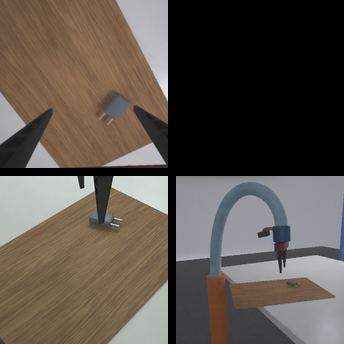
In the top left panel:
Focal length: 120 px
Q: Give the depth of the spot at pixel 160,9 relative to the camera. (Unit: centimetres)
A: 19
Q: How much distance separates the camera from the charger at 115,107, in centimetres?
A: 23
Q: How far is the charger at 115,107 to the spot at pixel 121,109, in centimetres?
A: 1
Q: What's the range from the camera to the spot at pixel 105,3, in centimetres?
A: 19
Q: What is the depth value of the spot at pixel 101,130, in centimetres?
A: 26
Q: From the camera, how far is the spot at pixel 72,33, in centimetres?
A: 21
